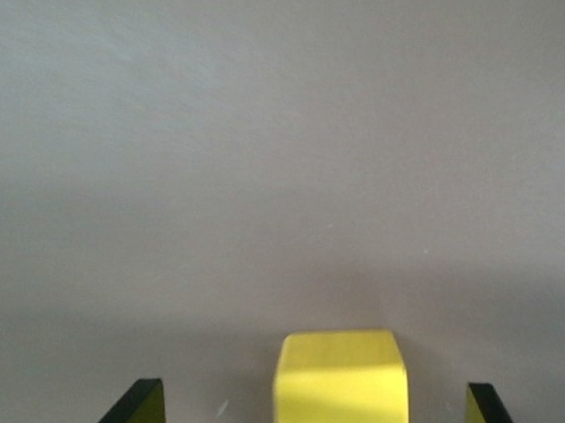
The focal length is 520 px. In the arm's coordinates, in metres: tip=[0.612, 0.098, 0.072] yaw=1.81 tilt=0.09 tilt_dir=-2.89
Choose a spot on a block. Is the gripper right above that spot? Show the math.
Block: pixel (340, 413)
Spot straight below the gripper: (324, 361)
Gap right in the image ≈ 0.006 m
Gap up in the image ≈ -0.018 m
Image right, in the arm's axes = (cos(yaw), sin(yaw)) = (cos(1.81), sin(1.81)) = (-0.237, 0.972)
Image up, in the arm's axes = (-sin(yaw), cos(yaw)) = (-0.972, -0.237)
Move = gap right × image right + gap up × image up = 0.006 × (-0.237, 0.972) + (-0.018) × (-0.972, -0.237) = (0.016, 0.010) m
Goal = tip + move = (0.612, 0.098) + (0.016, 0.010) = (0.628, 0.108) m
Length of the move = √(0.016² + 0.010²) = 0.019 m
Lined up (within 0.02 m)? 0.019 < 0.02, so yes
